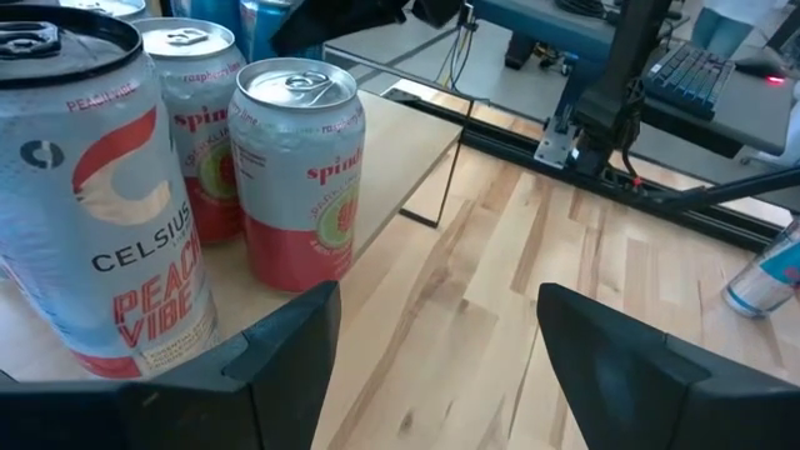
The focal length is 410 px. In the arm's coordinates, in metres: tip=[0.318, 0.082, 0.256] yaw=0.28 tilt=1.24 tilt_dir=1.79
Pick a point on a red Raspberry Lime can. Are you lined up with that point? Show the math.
Red Raspberry Lime can: pixel (198, 58)
Where the gripper would land if lowered straight down: below the picture
Offset right in the picture ~ -0.110 m
Offset up in the picture ~ 0.126 m
Picture right, in the arm's axes = (cos(yaw), sin(yaw)) = (cos(0.28), sin(0.28)) = (0.961, 0.276)
Picture up, in the arm's axes = (-sin(yaw), cos(yaw)) = (-0.276, 0.961)
Move = offset right * picture right + offset up * picture up = -0.110 * (0.961, 0.276) + 0.126 * (-0.276, 0.961) = (-0.140, 0.091) m
New position = tip + move = (0.318, 0.082) + (-0.140, 0.091) = (0.178, 0.173) m
Distance to move = sqrt((-0.140)**2 + 0.091**2) = 0.167 m
Lined up (within 0.02 m)? 0.167 >= 0.02, so no
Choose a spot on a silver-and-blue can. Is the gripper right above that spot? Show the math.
Silver-and-blue can: pixel (265, 26)
Where the gripper would land if lowered straight down: below the picture
Offset right in the picture ~ -0.096 m
Offset up in the picture ~ 0.189 m
Picture right, in the arm's axes = (cos(yaw), sin(yaw)) = (cos(0.28), sin(0.28)) = (0.961, 0.276)
Picture up, in the arm's axes = (-sin(yaw), cos(yaw)) = (-0.276, 0.961)
Move = offset right * picture right + offset up * picture up = -0.096 * (0.961, 0.276) + 0.189 * (-0.276, 0.961) = (-0.144, 0.155) m
New position = tip + move = (0.318, 0.082) + (-0.144, 0.155) = (0.174, 0.237) m
Distance to move = sqrt((-0.144)**2 + 0.155**2) = 0.212 m
Lined up (within 0.02 m)? 0.212 >= 0.02, so no
